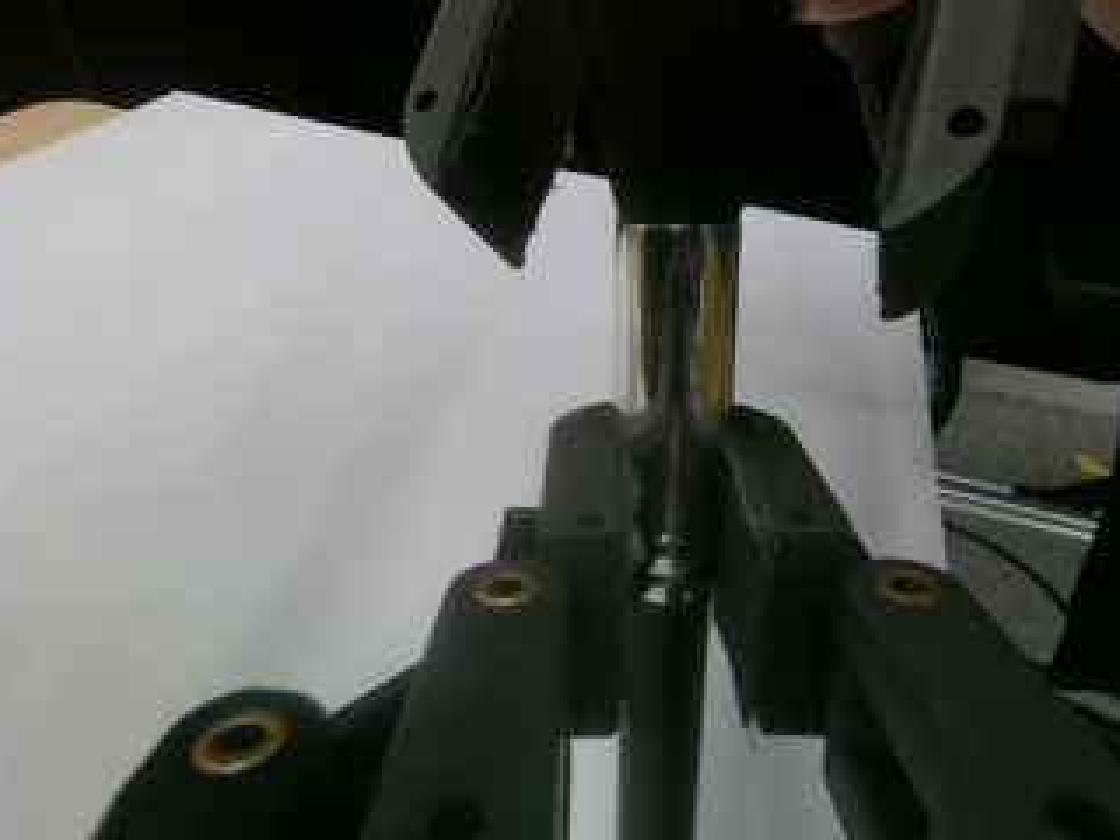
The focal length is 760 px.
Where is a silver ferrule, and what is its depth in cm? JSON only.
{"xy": [677, 257], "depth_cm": 8.1}
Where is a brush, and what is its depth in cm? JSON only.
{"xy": [680, 57], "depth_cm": 7.2}
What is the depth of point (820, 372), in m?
0.341
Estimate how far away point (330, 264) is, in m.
0.366
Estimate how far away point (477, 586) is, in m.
0.070
